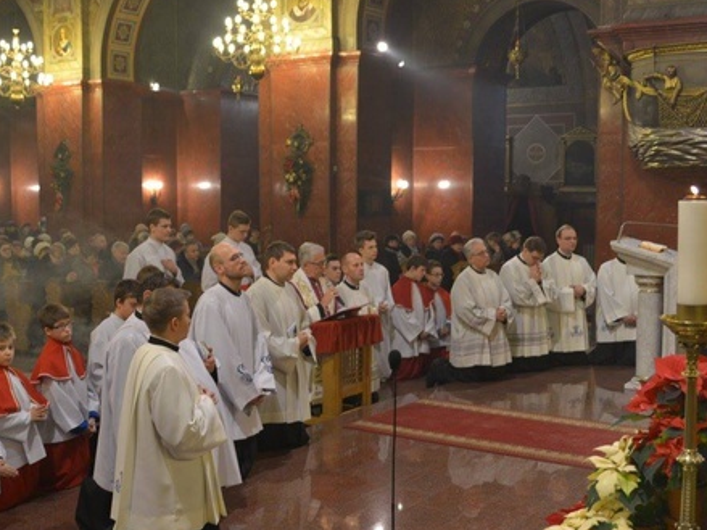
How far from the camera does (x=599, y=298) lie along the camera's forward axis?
11266mm

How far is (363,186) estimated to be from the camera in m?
15.0

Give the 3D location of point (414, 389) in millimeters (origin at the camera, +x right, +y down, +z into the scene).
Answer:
(669, 1376, 10538)

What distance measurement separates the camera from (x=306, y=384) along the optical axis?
25.7 ft

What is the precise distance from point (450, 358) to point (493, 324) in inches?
24.9

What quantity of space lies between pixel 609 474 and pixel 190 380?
2128mm

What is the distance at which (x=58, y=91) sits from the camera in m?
18.0

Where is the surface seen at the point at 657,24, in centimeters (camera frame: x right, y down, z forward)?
(350, -278, 1131)

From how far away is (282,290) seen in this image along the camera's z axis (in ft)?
25.9

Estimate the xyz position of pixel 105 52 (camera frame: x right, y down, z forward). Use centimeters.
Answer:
(-469, -403, 1754)

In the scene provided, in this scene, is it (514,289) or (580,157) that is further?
(580,157)

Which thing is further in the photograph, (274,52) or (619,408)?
(274,52)

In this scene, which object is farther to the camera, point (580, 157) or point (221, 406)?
point (580, 157)

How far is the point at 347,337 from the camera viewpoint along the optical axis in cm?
885

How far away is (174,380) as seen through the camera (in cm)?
476

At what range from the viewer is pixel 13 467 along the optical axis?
6394mm

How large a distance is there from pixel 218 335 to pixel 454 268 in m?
6.79

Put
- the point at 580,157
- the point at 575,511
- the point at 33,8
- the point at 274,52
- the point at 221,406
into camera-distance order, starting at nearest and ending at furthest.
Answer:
the point at 575,511 < the point at 221,406 < the point at 274,52 < the point at 33,8 < the point at 580,157

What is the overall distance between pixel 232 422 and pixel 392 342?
175 inches

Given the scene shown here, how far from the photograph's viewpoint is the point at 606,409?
901cm

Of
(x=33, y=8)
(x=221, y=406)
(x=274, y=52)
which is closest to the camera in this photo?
(x=221, y=406)

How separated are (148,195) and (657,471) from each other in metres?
17.7

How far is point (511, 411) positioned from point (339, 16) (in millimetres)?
7750
